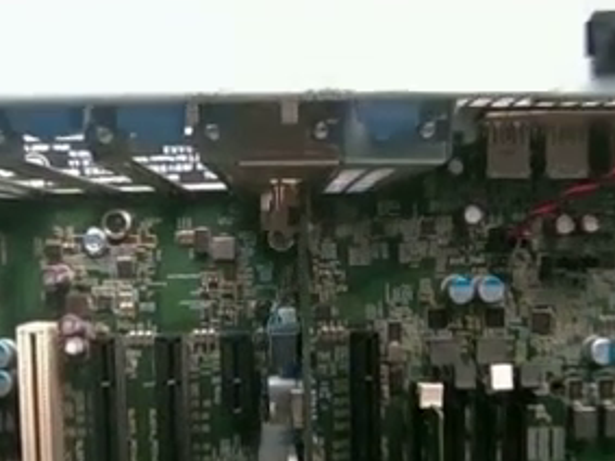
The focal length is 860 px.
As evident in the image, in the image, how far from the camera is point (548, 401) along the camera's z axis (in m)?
0.27

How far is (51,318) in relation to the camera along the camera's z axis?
270 mm

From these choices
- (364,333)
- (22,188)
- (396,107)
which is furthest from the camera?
(364,333)

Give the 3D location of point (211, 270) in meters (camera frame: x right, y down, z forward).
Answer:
(-0.030, 0.013, 0.272)

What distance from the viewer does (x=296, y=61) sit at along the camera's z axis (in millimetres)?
123

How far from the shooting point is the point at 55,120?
6.04 inches

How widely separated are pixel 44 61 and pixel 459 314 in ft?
0.59

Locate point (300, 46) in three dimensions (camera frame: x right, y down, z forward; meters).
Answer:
(-0.001, -0.026, 0.123)

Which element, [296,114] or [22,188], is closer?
[296,114]

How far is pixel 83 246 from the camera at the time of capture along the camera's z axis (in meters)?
0.27

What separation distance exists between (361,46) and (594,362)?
181 mm

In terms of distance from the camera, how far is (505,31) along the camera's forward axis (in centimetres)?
12.5

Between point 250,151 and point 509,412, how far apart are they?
0.15 metres

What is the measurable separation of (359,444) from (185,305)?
71 millimetres

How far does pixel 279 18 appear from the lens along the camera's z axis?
12.3 cm

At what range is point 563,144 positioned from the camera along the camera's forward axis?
0.854 feet

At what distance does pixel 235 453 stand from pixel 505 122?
0.13 m

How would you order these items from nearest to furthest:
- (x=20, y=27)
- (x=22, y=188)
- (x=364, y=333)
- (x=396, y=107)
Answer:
(x=20, y=27)
(x=396, y=107)
(x=22, y=188)
(x=364, y=333)

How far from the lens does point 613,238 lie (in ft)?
0.90

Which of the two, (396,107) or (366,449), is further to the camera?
(366,449)

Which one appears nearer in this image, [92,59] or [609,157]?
[92,59]

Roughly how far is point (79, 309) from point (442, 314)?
115 mm

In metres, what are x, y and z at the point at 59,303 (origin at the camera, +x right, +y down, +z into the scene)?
(-0.079, 0.023, 0.270)
